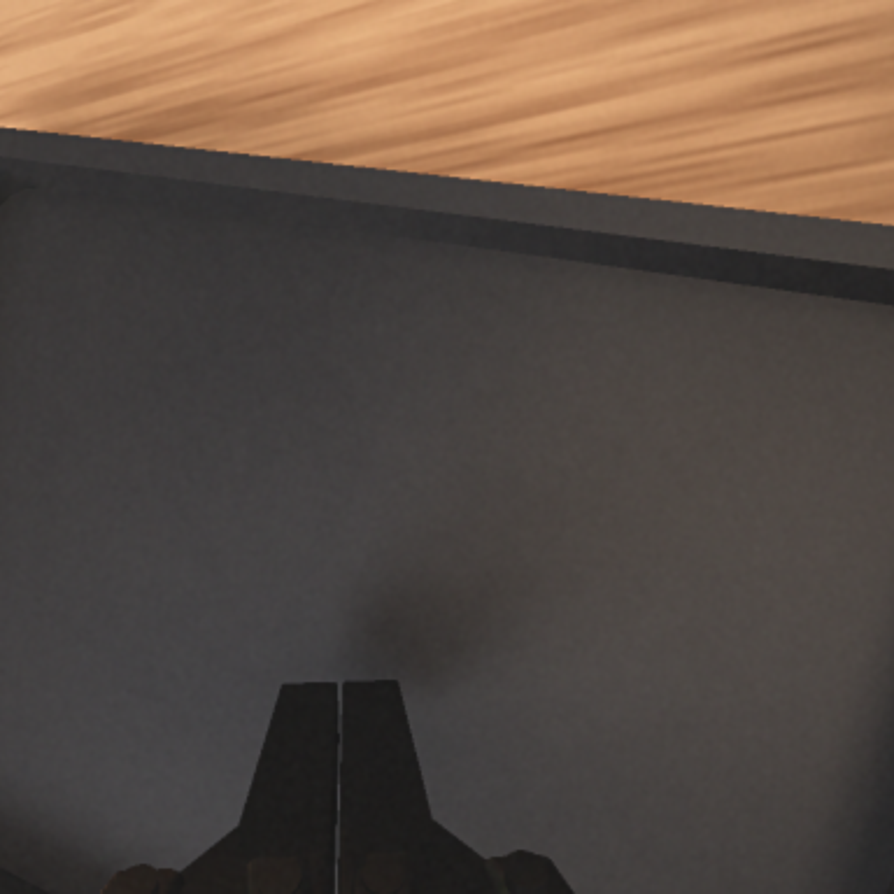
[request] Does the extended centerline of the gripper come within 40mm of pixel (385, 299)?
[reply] no
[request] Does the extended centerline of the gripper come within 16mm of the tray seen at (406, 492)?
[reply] no
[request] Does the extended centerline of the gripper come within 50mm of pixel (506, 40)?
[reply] no
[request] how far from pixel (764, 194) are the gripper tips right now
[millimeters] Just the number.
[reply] 109
